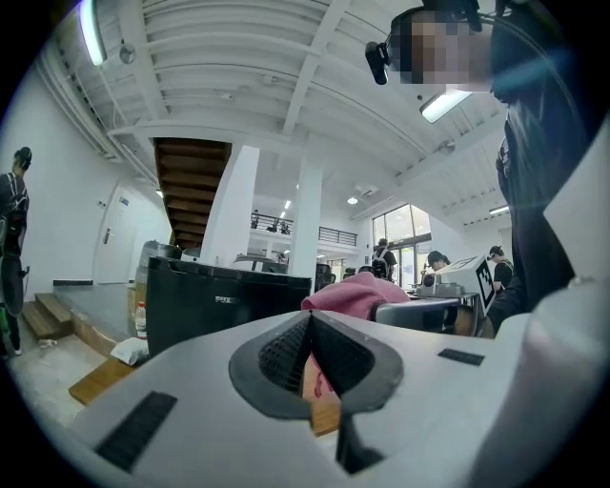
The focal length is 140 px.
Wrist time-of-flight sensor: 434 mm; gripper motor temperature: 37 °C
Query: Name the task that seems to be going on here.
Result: Possibly handling a pink cloth with a gripper
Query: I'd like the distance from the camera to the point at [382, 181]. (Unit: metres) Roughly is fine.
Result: Around 2.0 metres.
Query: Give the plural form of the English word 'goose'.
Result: Geese
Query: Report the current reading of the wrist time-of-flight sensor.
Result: The wrist time-of-flight sensor reads 434 mm.
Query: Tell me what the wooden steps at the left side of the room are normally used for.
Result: They are used for walking up or down between two floor levels.
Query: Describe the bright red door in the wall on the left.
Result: The door in the wall on the left is white, not red.
